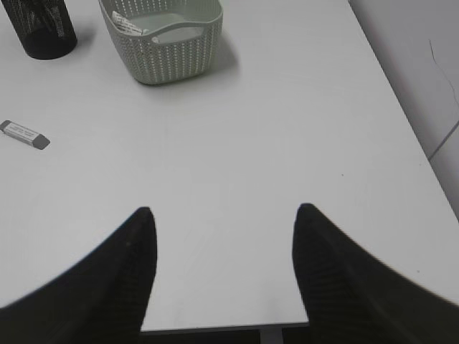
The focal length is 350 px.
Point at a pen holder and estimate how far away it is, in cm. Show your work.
Pixel: (41, 23)
Opposite edges: (16, 33), (68, 16)
Apparent size = sqrt((68 - 16)^2 + (33 - 16)^2) = 55 px
True size ≈ 7.5 cm
Distance from the camera = focal length * true size / apparent size = 350 * 7.5 / 55 = 47.7 cm
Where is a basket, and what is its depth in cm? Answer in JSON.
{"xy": [177, 49], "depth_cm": 44.7}
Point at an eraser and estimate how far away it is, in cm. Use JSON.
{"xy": [34, 139], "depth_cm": 41.8}
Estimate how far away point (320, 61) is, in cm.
53.8
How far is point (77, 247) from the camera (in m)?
0.349
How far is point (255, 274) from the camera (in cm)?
33.8
